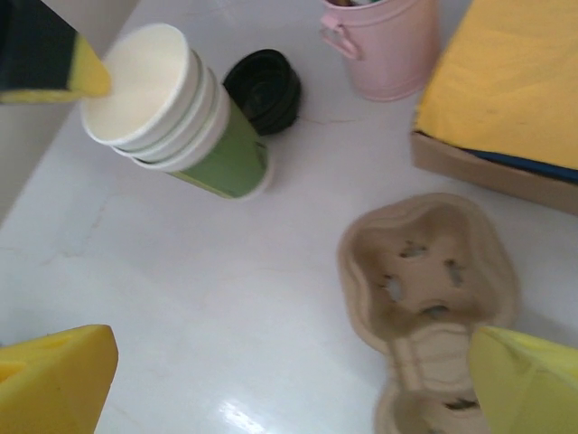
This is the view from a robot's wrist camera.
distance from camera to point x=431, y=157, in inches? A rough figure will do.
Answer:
About 11 in from the camera.
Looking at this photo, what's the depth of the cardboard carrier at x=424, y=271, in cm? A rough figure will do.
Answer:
The depth is 28 cm.
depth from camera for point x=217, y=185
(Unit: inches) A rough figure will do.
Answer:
Roughly 12 in from the viewpoint.
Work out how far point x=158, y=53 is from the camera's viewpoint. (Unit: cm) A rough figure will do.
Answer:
Close to 23 cm.
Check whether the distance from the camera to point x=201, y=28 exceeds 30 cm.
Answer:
Yes
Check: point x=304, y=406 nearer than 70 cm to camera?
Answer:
Yes
